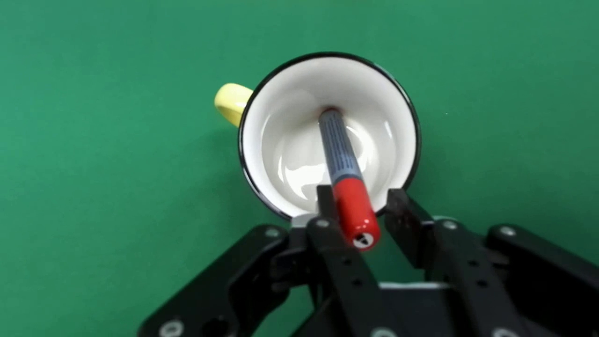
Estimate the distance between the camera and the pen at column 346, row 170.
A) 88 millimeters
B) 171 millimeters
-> B
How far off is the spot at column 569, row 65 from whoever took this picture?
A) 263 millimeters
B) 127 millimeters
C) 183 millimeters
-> A
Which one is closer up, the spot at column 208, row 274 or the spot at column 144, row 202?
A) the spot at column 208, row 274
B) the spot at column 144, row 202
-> A
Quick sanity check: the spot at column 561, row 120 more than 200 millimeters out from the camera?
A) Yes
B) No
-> A
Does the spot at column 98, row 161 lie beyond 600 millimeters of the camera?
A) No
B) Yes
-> A
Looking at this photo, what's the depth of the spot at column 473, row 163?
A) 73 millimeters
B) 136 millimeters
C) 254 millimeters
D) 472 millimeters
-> C
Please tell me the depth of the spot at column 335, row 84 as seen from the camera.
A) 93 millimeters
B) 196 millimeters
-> B
